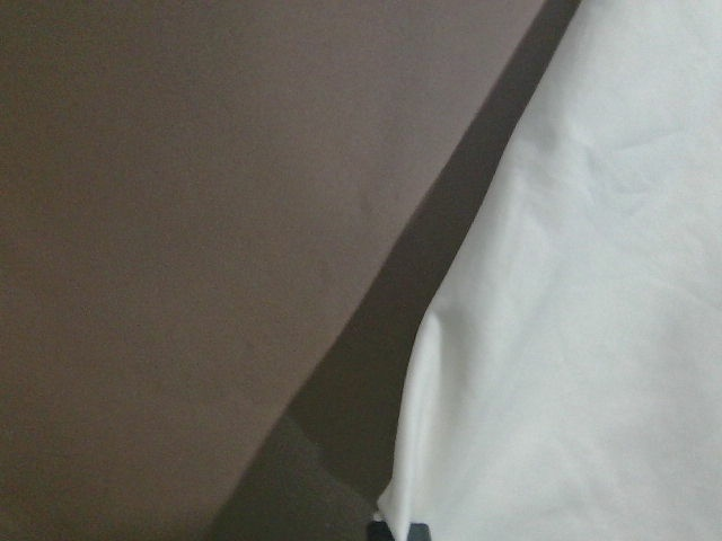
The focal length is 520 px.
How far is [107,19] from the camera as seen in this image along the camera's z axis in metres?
0.185

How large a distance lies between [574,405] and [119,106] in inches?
7.94

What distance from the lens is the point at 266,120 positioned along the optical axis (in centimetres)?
19.4

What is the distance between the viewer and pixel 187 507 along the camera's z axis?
0.192 meters

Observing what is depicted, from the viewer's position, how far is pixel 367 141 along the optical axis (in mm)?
200

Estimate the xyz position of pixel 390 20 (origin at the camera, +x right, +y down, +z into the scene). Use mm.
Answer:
(11, -97, 200)

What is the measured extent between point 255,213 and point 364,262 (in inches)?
1.76

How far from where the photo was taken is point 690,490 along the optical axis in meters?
0.210

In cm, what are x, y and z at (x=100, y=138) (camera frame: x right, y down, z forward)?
(-9.2, -4.8, 18.6)

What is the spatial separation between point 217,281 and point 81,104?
7.8 centimetres

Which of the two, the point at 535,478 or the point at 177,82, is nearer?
the point at 177,82

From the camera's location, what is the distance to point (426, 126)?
203 millimetres

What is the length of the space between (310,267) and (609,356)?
12.1 cm

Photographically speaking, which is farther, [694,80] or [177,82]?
[694,80]

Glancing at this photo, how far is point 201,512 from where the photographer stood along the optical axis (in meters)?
0.193

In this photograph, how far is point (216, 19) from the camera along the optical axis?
191mm

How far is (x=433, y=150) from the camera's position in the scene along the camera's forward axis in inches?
8.01

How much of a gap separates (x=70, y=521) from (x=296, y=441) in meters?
0.084

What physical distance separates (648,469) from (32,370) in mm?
234

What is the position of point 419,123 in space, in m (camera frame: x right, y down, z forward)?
(0.022, -0.058, 0.203)
